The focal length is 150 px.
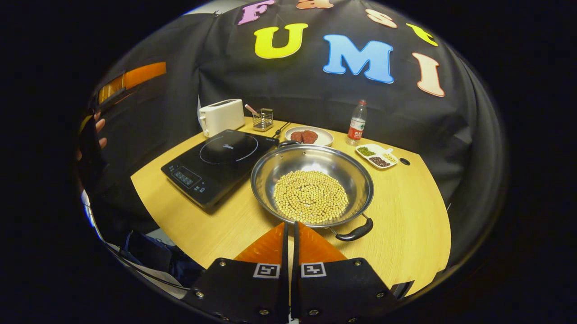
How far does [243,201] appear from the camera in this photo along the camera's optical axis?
311mm

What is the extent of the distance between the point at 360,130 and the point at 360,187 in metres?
0.347

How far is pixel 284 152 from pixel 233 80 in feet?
2.461

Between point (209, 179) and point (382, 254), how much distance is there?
16.67 inches

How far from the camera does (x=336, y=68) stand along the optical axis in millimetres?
515

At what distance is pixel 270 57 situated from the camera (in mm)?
579

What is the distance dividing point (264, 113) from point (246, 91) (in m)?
0.262

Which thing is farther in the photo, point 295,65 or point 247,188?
point 295,65

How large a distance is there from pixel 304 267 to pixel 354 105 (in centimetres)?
72.8

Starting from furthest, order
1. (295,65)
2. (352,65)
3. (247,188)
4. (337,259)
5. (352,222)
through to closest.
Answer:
(295,65) > (352,65) > (247,188) > (352,222) > (337,259)

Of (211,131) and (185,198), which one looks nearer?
(185,198)

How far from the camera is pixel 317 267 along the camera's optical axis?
0.064m

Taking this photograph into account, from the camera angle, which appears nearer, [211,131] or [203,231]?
[203,231]

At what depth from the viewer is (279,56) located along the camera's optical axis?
563mm

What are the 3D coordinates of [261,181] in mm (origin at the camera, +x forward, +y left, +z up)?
(319, 61, -40)

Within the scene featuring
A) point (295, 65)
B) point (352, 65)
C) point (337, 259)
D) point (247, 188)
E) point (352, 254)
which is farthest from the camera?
point (295, 65)

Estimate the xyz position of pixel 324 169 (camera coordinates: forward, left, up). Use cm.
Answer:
(39.8, -9.8, -1.3)

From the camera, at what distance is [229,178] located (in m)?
0.314

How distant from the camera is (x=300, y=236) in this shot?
0.382 ft

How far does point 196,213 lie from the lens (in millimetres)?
265

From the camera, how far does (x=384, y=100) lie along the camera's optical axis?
0.509 m

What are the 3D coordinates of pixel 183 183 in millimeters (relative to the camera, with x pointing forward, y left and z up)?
(283, 258, -51)

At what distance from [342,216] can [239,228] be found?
0.696 ft
